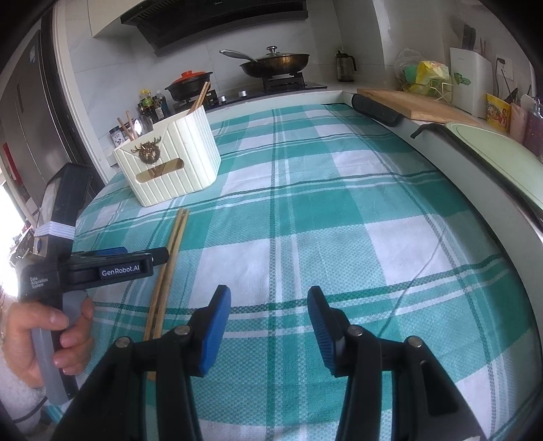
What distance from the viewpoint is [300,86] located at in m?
0.72

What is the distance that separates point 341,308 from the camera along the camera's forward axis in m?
0.15

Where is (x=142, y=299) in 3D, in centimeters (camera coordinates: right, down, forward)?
(-13.9, 7.2, 19.2)

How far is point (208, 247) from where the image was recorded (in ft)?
0.75

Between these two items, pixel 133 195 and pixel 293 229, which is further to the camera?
pixel 133 195

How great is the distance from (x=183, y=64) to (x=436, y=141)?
1355 mm

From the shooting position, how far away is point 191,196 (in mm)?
323

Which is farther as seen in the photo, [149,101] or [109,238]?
[149,101]

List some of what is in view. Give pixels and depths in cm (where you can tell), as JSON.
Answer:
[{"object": "red-lidded pot", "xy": [188, 84], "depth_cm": 72.7}, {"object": "fridge", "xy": [34, 101]}, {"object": "lidded pan", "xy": [275, 62], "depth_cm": 63.5}, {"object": "pale green tray", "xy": [491, 149]}, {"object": "wooden board", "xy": [413, 105], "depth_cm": 28.2}]

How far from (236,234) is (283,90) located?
773mm

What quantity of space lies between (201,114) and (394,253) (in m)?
0.35

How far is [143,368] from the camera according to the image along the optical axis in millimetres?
60

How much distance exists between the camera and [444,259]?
5.82 inches

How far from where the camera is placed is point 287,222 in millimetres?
231

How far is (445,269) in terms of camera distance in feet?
0.46

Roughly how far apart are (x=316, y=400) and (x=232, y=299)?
0.359 ft

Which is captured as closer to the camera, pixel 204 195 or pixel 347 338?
pixel 347 338

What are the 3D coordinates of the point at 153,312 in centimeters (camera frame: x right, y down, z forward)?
(-11.4, 7.7, 17.5)
